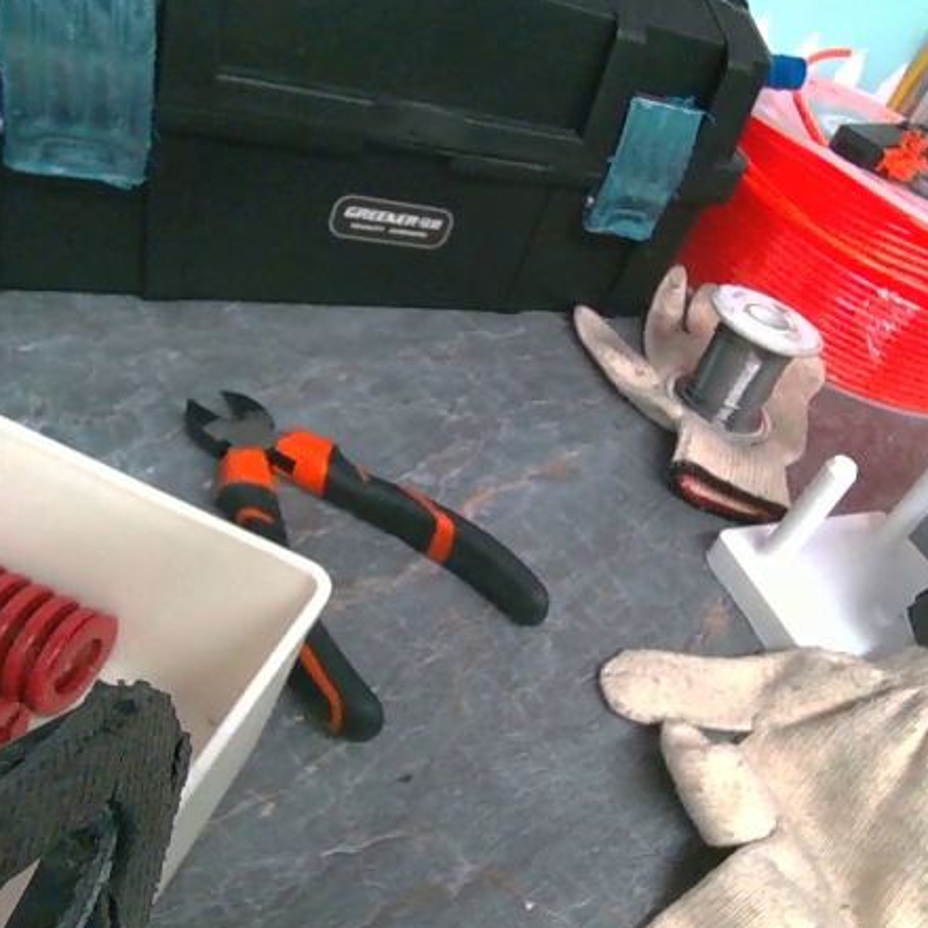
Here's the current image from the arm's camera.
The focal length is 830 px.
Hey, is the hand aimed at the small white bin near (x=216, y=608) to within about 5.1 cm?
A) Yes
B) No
B
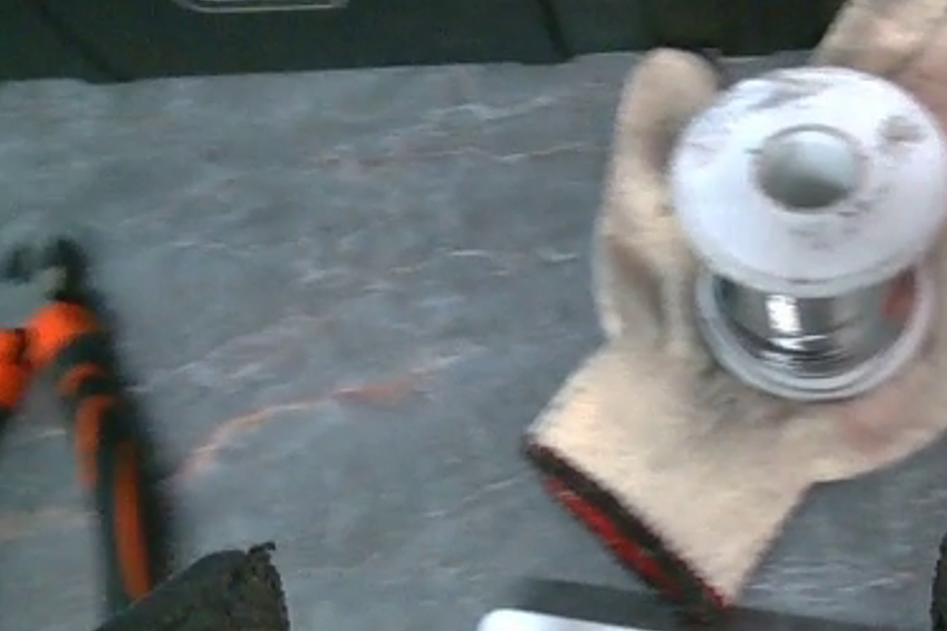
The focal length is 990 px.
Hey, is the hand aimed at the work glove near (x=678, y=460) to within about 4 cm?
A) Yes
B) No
B
